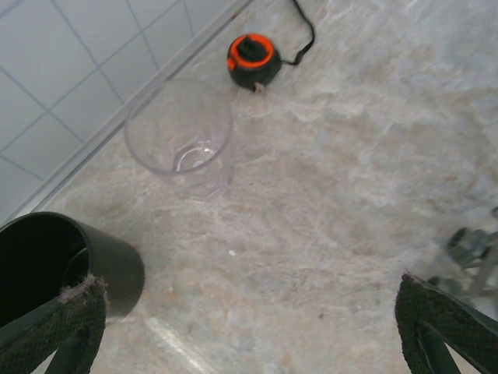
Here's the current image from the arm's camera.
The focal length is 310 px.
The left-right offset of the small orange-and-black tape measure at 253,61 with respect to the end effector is 3 millimetres to the right.
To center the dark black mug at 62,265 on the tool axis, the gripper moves 169 millimetres to the left and 113 millimetres down.
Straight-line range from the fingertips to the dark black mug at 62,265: 246 millimetres.
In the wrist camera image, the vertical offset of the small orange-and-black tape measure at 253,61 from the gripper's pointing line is 45 millimetres up.
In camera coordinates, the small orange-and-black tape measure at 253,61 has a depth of 318 millimetres.
